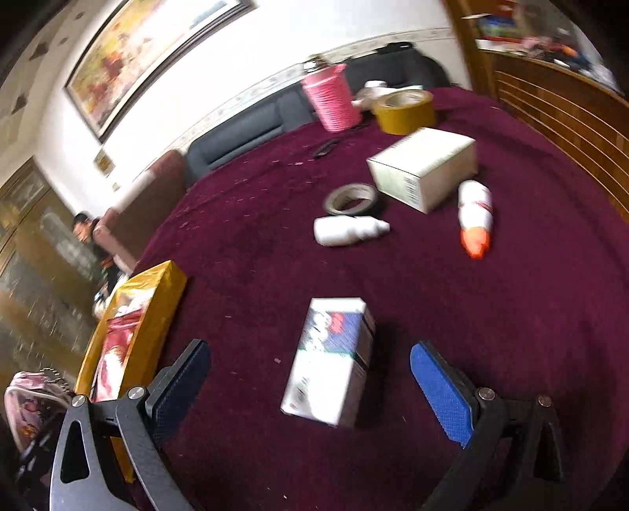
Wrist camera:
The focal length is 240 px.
The surface at (119, 256) and the surface at (281, 152): distance? No need to be exact. Write numbers in words. one hundred thirty-five centimetres
Depth to the surface at (446, 185), please. No need to be exact. Write numbers in words. twenty centimetres
How long would a straight line from the surface at (446, 185) to the surface at (170, 103) be? No need to be exact. Write numbers in words. two hundred six centimetres
